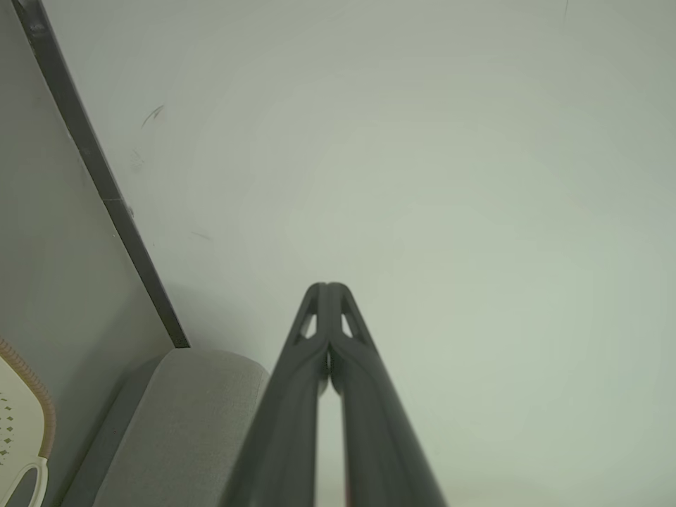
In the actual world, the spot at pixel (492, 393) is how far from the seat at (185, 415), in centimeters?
87.7 cm
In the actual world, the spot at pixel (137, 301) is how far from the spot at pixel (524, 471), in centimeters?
149.6 cm
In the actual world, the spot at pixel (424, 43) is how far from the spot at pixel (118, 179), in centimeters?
66.5 cm
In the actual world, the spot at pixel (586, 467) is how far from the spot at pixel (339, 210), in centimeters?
141.0 cm
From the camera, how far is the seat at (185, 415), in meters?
0.646 m
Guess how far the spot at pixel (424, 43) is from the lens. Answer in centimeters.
56.8 cm
